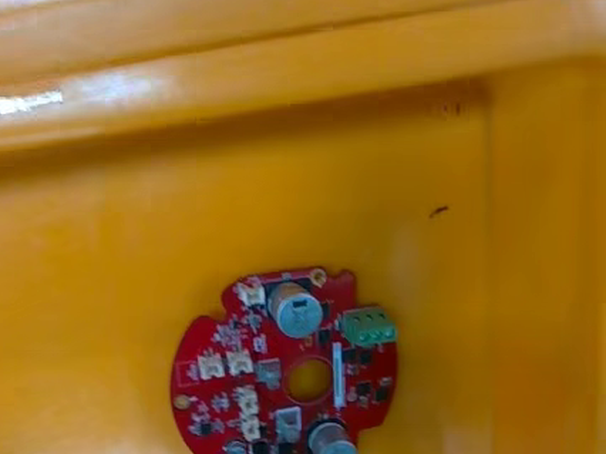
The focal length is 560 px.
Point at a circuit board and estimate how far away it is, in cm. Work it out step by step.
Pixel: (232, 386)
Opposite edges: (171, 395), (396, 365)
Apparent size = √((396 - 171)² + (395 - 365)²) = 227 px
Real size ≈ 9.0 cm
Depth = focal length · real size / apparent size = 560 · 9.0 / 227 = 22.2 cm
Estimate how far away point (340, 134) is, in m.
0.20
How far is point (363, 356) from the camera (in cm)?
21.9
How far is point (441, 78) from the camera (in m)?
0.13
